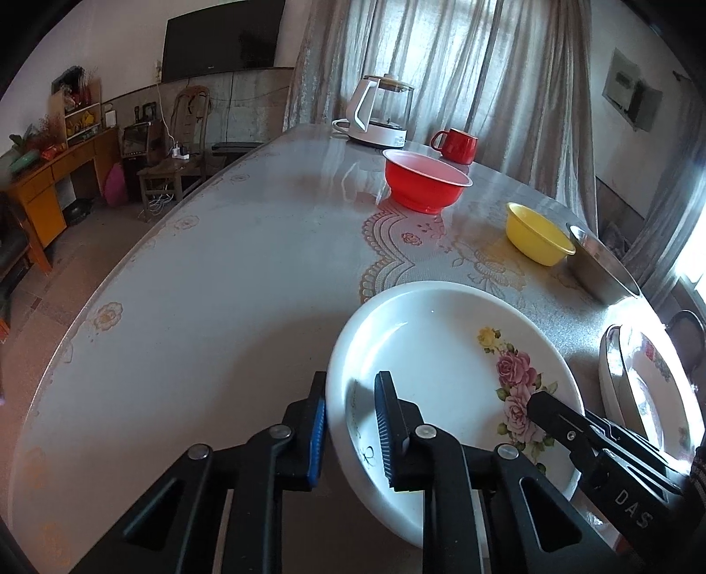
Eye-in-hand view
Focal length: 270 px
**Say how far pixel 545,134 is from pixel 508,167. Use centimetres.**
approximately 38.2 cm

**How distant is pixel 291,427 from pixel 276,470 (centimetres)?**
approximately 1.7 cm

**Estimate how far from the lens pixel 537,494 is. Use centimetres.**
approximately 4.7 cm

**Tell me the distance from the camera to pixel 276,470. Use centimetres.**
approximately 6.4 cm

**Tell me how far into the scene pixel 291,427 sits, measured from the camera. Use centimetres.**
approximately 7.9 cm

**Work out how far pixel 508,167 is from the camera's viewpoint. Use centimetres.**
approximately 140.0 cm

